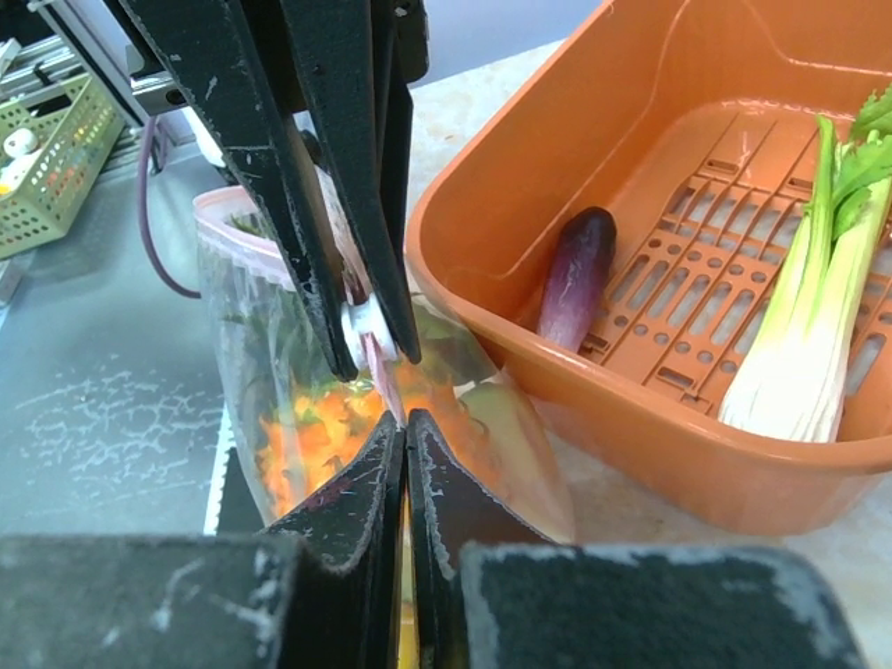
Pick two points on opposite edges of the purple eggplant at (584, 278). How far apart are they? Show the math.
Real size: about 4.0 cm
Endpoints: (550, 269), (605, 284)
Apparent size = sqrt((605 - 550)^2 + (284 - 269)^2) = 57 px
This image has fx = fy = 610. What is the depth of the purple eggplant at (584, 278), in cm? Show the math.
Depth = focal length * real size / apparent size = 610 * 4.0 / 57 = 42.8 cm
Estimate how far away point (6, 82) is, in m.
1.143
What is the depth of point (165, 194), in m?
0.780
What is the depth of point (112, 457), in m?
0.540
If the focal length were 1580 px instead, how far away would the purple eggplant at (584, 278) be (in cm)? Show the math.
Depth = focal length * real size / apparent size = 1580 * 4.0 / 57 = 110.9 cm
